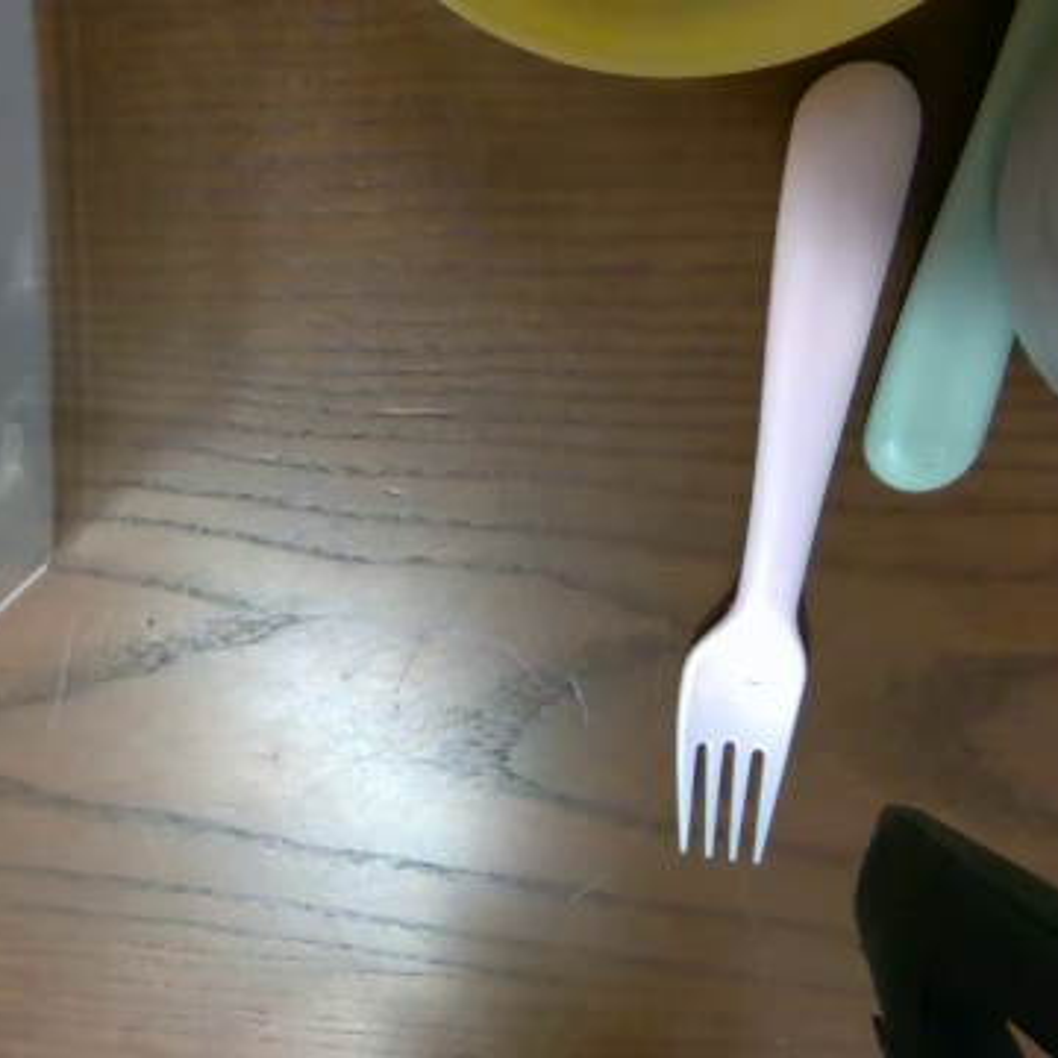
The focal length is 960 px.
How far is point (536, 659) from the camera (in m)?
0.21
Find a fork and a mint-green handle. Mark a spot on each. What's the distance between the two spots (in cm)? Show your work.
Fork: pixel (859, 113), depth ≈ 16.5 cm
Mint-green handle: pixel (944, 365), depth ≈ 17.5 cm
Difference in the image plane ≈ 4.7 cm
Depth difference = 17.5 − 16.5 = 1.0 cm
Distance = √(difference in the image plane² + depth difference²) = √(4.7² + 1.0²) = 4.8 cm
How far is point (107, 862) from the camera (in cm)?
24.9
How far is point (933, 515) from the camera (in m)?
0.19
